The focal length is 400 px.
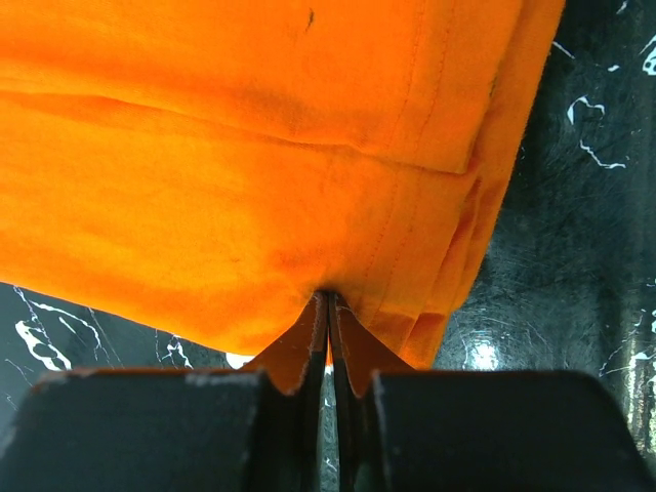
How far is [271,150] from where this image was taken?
0.128m

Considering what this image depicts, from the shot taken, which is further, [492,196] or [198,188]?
[198,188]

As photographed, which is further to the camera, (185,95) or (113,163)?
(113,163)

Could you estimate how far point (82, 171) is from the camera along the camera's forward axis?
150mm

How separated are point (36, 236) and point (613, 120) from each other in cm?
21.2

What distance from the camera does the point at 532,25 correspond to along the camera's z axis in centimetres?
9.6

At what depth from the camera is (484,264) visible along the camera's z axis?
130 mm

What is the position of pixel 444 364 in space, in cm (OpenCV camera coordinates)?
(4.3, 4.4, 15.4)

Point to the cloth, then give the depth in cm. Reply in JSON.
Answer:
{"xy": [256, 154], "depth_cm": 13.0}

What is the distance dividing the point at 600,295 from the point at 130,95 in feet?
0.537

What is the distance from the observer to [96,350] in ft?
0.689

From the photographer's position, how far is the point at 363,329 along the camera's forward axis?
10.7cm

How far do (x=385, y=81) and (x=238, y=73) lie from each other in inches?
1.74

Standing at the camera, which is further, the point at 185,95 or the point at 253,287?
the point at 253,287

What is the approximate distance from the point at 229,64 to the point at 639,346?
0.158 meters

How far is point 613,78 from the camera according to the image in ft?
0.320

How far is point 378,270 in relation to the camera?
0.134 metres

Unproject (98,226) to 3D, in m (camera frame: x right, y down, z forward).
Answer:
(-0.094, -0.010, 0.160)
